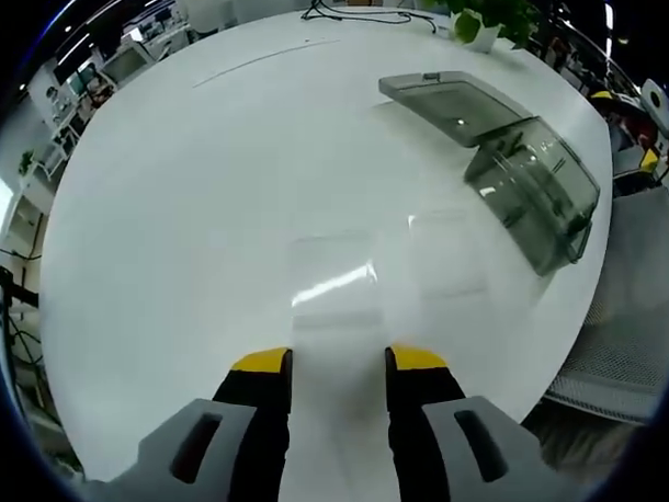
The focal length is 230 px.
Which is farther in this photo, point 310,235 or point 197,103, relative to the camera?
point 197,103

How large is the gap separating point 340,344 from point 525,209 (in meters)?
0.194

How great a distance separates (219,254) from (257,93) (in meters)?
0.211

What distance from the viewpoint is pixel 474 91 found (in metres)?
0.198

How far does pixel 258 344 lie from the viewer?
12.3cm

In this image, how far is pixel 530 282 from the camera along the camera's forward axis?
0.428 feet

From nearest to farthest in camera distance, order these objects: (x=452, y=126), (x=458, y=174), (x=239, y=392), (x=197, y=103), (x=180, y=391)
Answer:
(x=239, y=392)
(x=180, y=391)
(x=452, y=126)
(x=458, y=174)
(x=197, y=103)

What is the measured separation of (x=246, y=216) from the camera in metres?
0.155

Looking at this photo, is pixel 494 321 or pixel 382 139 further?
pixel 382 139

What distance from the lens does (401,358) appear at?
87 mm

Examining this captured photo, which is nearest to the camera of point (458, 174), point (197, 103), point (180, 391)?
point (180, 391)

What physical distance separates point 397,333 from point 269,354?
0.072m

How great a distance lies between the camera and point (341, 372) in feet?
0.383

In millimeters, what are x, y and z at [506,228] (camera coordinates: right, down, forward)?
(137, -17, 147)

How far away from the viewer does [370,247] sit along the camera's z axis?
14.5 centimetres

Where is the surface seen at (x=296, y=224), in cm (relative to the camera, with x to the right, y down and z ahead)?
(-2.5, -1.8, 15.2)

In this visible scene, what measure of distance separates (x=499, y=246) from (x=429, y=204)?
6.5 centimetres

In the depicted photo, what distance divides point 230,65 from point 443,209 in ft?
1.388

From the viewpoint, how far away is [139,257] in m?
0.145

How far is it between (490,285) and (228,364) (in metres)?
0.178

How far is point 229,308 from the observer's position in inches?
5.15

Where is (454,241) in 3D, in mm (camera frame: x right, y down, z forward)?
(83, -6, 145)

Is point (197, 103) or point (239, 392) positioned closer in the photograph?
point (239, 392)
